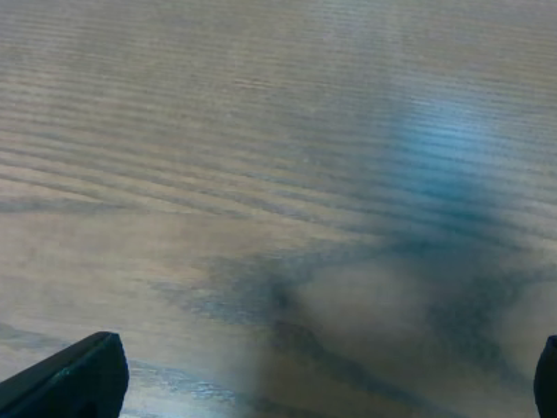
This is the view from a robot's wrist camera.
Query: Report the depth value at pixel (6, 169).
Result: Roughly 242 mm.
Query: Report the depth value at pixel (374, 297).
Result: Roughly 195 mm.
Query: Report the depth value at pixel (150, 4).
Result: Roughly 281 mm.
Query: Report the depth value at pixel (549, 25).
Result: Roughly 246 mm.
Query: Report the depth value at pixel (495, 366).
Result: Roughly 178 mm.
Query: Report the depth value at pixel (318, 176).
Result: Roughly 221 mm.
